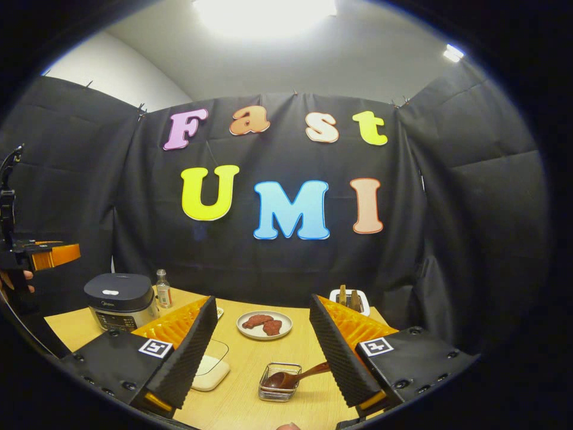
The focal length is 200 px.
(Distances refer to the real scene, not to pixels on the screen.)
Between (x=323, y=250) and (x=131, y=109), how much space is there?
1.862 meters

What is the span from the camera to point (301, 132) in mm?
981

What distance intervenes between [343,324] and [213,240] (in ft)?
2.930

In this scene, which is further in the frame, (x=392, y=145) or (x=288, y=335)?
(x=392, y=145)

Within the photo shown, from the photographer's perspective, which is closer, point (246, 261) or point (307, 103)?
point (246, 261)

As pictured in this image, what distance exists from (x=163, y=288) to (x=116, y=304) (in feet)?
0.973

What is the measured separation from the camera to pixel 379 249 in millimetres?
909

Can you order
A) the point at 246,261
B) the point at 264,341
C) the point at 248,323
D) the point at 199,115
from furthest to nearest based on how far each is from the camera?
the point at 199,115
the point at 246,261
the point at 248,323
the point at 264,341

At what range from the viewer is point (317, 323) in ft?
0.383

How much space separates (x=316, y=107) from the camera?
1.019 m

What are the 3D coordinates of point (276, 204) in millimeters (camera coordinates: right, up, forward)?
(-49, 57, 914)

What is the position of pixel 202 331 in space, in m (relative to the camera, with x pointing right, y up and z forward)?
(-0.050, -0.084, 0.090)

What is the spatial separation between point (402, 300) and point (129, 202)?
1754 mm

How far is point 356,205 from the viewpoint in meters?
0.929

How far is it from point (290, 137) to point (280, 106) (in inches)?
11.11

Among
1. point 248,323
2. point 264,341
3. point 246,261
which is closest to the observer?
point 264,341

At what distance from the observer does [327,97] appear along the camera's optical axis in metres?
1.040

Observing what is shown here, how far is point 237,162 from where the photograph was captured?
0.944 meters

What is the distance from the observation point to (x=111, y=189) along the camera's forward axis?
2.872 feet

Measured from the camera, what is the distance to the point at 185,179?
92.5 centimetres

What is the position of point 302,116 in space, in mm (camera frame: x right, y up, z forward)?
(111, 661, 999)

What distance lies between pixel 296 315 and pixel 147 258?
2.927 feet

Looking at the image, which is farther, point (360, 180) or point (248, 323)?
point (360, 180)
